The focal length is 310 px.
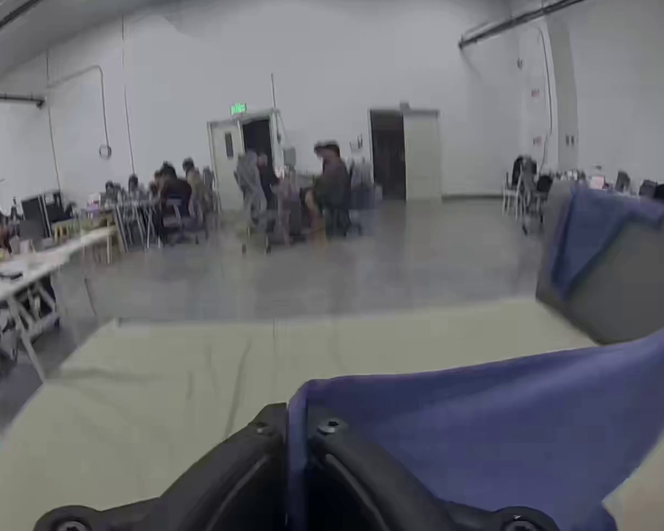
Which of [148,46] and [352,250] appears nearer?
[352,250]

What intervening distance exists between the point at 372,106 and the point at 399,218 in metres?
2.830

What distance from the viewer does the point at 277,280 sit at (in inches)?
118.57

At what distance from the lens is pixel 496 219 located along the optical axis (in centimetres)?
532.6

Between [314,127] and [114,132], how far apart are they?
4714 mm

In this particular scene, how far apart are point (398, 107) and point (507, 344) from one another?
6.656 m

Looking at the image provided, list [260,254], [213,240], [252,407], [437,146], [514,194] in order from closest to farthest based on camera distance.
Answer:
[252,407], [260,254], [213,240], [514,194], [437,146]

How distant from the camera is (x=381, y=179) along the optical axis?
688.5 centimetres

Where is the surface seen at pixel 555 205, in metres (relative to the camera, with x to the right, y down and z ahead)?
(0.917, -0.242, 1.058)

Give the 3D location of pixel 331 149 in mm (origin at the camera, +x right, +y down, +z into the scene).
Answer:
(19, -1621, 4171)

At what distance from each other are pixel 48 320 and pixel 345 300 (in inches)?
82.80

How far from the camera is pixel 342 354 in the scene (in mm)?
981

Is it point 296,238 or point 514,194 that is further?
point 514,194

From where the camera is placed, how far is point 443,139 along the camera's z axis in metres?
6.702

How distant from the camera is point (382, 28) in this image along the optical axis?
568.9 centimetres

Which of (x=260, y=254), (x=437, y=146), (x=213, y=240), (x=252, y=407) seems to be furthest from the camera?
(x=437, y=146)

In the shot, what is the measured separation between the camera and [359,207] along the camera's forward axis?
6.123m

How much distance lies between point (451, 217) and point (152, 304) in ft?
16.357

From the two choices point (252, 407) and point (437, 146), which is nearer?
point (252, 407)

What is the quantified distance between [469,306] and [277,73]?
21.345 ft

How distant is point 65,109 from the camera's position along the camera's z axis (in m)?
5.173

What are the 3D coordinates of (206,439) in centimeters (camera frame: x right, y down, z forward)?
(-29.2, 42.4, 63.6)

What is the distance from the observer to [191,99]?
574.1 centimetres
